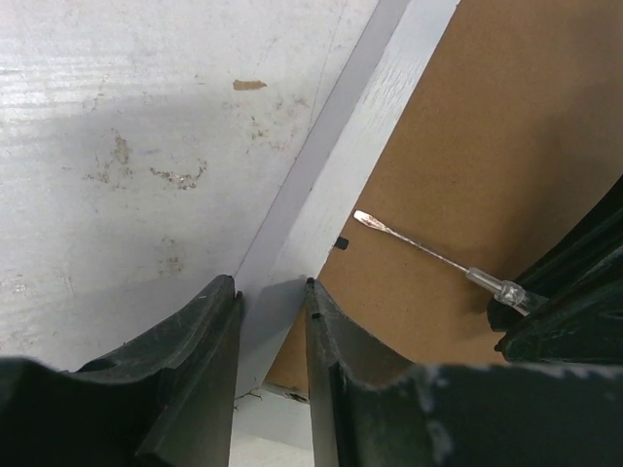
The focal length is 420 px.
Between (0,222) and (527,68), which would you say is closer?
(0,222)

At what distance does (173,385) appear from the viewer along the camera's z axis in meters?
0.07

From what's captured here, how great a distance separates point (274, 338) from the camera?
153 millimetres

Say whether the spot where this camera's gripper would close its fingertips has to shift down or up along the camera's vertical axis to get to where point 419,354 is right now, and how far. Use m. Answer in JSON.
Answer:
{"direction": "down", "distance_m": 0.036}

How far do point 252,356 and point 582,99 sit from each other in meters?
0.19

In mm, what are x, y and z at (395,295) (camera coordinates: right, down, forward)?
(36, 26, 182)

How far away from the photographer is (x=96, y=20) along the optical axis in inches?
5.02

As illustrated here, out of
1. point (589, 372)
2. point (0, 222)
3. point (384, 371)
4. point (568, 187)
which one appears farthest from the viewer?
point (568, 187)

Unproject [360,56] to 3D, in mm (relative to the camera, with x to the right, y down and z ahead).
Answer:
(18, -67, 162)

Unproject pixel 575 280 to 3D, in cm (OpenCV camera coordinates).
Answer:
(9.7, 1.7, 16.0)

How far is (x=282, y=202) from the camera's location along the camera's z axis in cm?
16.0

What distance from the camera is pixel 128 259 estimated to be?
0.473 ft

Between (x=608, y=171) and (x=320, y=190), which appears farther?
(x=608, y=171)

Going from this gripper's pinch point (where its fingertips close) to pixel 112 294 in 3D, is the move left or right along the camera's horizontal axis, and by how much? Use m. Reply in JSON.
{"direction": "left", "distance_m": 0.056}

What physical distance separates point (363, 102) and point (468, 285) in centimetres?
9.9

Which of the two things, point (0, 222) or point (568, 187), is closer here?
point (0, 222)

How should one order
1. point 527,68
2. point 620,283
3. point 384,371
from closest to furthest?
point 384,371, point 620,283, point 527,68

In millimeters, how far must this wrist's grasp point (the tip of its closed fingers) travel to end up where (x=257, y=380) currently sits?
36

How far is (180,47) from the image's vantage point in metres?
0.14

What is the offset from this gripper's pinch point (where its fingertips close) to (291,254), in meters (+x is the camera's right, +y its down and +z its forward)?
(0.007, -0.011, 0.001)

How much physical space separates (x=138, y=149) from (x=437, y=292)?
137mm

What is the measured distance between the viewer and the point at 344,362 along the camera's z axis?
0.08 meters

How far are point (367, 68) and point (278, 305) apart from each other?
92 mm

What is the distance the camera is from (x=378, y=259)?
0.577 ft

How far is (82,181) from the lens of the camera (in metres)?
0.13

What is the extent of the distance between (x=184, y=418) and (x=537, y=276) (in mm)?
157

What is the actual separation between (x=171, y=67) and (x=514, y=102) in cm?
14.5
